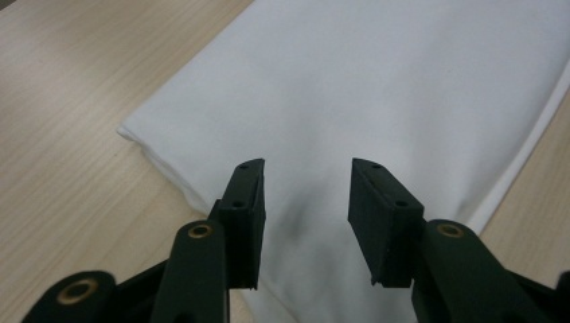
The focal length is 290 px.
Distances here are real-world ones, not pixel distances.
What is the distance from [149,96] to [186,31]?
67 millimetres

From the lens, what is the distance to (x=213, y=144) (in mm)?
173

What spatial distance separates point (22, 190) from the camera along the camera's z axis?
176 mm

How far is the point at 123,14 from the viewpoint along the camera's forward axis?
26.0cm

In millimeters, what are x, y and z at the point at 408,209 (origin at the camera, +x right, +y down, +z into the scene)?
(29, 11, 69)

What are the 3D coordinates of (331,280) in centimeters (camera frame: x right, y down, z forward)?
(1.8, 4.6, 11.2)

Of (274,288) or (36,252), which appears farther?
(36,252)

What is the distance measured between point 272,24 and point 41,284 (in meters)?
0.208

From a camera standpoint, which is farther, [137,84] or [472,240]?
[137,84]

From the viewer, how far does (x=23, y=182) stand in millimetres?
179

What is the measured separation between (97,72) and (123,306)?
220 mm

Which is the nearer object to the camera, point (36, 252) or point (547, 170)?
point (547, 170)

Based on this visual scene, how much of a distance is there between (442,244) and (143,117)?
0.178 m

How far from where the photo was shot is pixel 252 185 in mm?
85

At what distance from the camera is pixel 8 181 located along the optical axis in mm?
183

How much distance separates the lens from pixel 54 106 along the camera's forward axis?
0.211 metres

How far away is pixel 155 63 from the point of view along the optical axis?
0.214 metres
